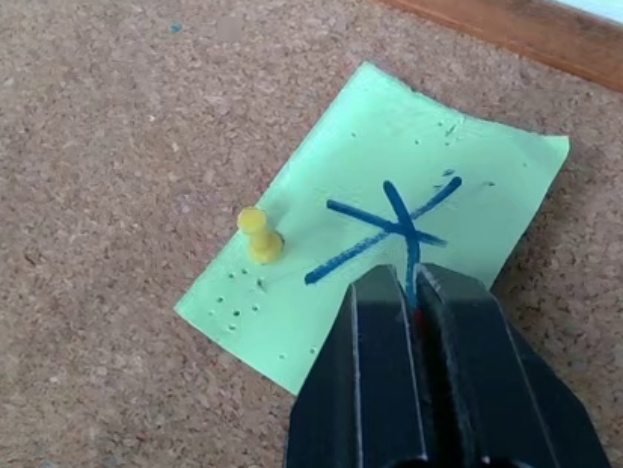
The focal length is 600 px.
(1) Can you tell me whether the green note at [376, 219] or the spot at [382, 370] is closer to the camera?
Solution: The spot at [382, 370].
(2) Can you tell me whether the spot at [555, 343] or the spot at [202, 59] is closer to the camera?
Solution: The spot at [555, 343].
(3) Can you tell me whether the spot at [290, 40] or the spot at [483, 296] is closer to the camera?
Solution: The spot at [483, 296].
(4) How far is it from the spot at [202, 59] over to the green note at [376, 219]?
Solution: 6.9 centimeters.
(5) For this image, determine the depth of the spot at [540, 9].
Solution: 14.7 centimeters.
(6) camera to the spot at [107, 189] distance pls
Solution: 14.1 centimeters.
